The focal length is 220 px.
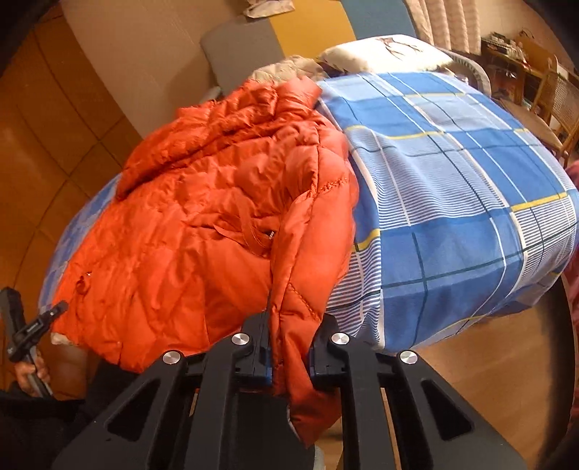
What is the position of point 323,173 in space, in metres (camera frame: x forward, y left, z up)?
(0.135, -0.021, 0.043)

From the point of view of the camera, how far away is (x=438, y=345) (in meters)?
0.508

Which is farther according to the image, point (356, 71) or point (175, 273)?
point (356, 71)

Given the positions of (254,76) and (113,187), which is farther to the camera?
(254,76)

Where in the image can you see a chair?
[543, 94]

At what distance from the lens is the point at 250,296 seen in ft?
0.509

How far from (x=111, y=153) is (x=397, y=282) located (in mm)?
1788

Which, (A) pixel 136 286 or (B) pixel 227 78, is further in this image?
(B) pixel 227 78

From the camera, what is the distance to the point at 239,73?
0.873 meters

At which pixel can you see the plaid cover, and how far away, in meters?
(452,188), 0.185 meters

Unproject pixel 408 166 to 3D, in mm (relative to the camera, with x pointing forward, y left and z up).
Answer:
(210, -130, 83)

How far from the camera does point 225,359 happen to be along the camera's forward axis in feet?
0.216

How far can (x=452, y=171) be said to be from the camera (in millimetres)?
197

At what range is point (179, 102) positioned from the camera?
123.3 centimetres

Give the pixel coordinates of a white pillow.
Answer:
(380, 54)

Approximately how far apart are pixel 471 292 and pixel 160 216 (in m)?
0.371

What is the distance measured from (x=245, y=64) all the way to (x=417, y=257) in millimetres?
1175

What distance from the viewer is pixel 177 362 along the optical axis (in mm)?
62

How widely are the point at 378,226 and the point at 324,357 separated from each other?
14.0 cm

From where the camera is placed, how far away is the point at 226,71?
2.828 ft
